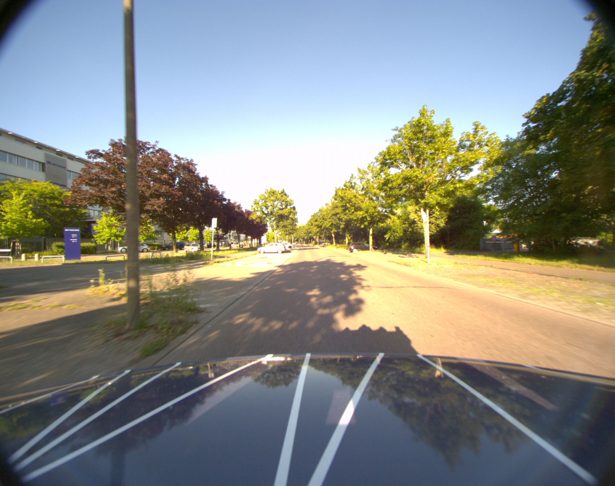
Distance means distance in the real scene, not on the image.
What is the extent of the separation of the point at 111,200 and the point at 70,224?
29.8 metres

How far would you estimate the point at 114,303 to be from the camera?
5781 millimetres

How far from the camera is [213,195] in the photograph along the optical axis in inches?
1236

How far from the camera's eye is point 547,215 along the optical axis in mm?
13937

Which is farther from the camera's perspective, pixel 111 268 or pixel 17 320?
pixel 111 268

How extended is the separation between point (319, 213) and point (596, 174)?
5121 centimetres

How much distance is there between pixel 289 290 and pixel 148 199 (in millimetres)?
19657

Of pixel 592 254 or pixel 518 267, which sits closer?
pixel 518 267

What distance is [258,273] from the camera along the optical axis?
11950mm

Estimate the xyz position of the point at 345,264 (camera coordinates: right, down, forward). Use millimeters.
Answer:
(2743, 1395, 16272)

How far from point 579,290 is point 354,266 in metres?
9.50

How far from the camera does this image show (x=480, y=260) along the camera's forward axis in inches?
617

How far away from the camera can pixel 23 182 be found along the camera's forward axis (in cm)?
3341

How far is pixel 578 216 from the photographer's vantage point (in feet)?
38.0

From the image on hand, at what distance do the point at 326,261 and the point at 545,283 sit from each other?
1270 centimetres

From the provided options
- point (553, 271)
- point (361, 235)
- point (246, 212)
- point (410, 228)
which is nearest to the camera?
point (553, 271)

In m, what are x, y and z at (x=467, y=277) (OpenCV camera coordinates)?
(7.17, 1.46, 9.75)

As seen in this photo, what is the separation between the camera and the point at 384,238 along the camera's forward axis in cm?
4034

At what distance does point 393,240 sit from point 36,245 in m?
55.7

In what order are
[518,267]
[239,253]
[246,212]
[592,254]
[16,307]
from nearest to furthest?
[16,307] → [518,267] → [592,254] → [239,253] → [246,212]

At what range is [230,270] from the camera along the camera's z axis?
42.4 feet

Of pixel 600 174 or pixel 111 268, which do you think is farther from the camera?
pixel 111 268

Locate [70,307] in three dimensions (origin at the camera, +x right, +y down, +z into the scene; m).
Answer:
(-6.01, 1.56, 5.46)
